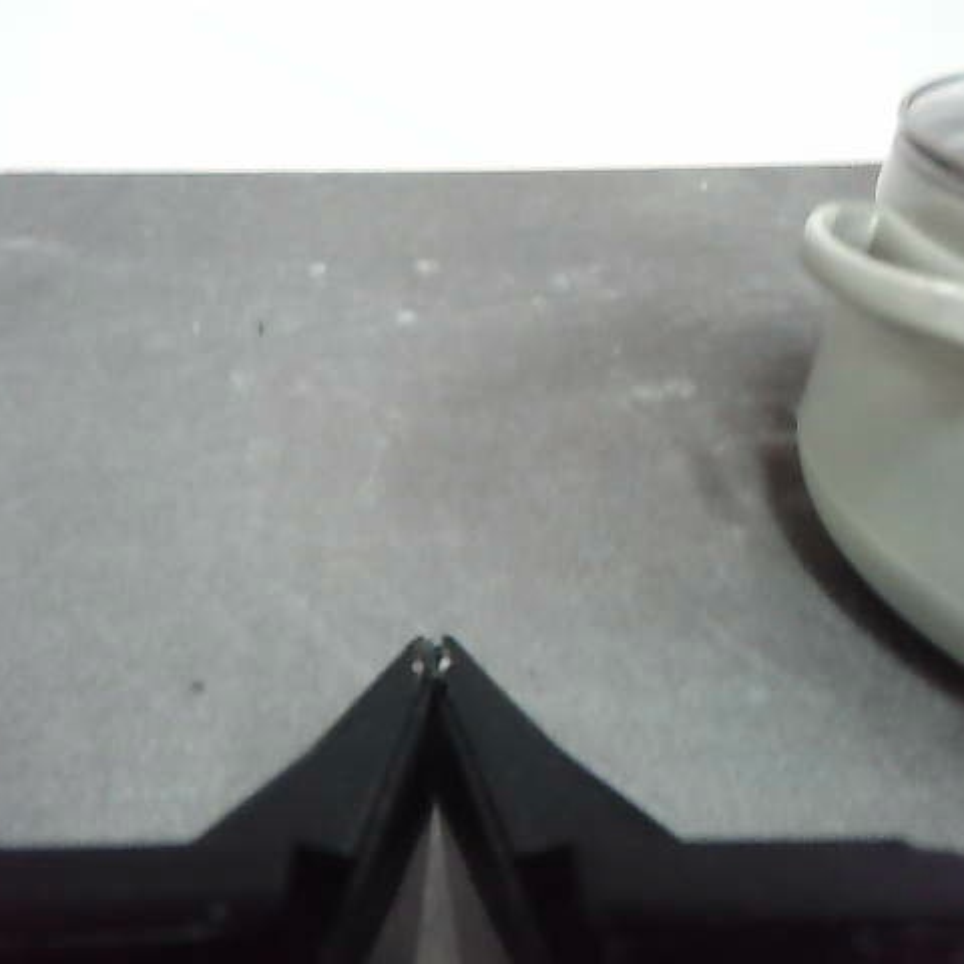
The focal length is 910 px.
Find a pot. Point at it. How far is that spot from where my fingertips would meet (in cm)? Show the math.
Where the fingertips would meet: pixel (432, 667), depth ≈ 13.3 cm
Pot: pixel (928, 420), depth ≈ 24.7 cm
Forward = object depth − fingertip depth = 24.7 − 13.3 = 11.4 cm
Right of the fingertips ≈ 13.4 cm
Down from the fingertips ≈ -4.4 cm
Straight-line distance = √(forward² + right² + down²) = √(11.4² + 13.4² + (-4.4)²) = 18.1 cm
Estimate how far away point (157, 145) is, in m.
0.677
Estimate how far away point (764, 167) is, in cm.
71.7
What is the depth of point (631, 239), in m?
0.582
